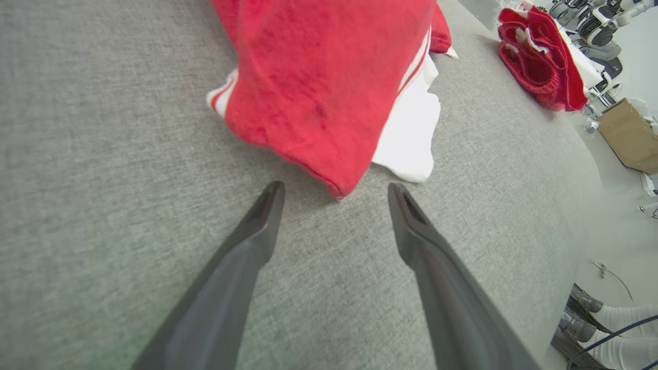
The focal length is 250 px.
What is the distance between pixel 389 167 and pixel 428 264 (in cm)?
6.7

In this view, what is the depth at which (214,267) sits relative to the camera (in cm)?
6.5

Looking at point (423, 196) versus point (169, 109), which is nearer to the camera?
point (169, 109)

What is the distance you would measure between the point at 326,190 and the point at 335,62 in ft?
0.176

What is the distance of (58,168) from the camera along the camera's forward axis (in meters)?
0.074

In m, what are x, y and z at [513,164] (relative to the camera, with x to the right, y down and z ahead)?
(0.155, -0.011, 0.209)

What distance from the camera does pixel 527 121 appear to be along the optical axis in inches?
10.68

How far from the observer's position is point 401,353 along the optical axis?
9.8 centimetres

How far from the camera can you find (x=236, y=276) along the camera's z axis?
6.5 centimetres

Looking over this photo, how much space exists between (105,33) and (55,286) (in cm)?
10.0

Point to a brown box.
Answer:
(630, 135)

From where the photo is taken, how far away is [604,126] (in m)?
1.934

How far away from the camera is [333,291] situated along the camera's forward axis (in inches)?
3.76

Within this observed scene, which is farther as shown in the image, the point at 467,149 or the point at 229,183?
the point at 467,149

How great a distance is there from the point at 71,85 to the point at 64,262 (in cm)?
6.4

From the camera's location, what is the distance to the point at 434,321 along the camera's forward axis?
63mm

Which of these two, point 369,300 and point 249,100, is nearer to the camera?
point 249,100

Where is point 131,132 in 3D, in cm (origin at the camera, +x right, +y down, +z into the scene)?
(-7.1, -1.6, 8.8)
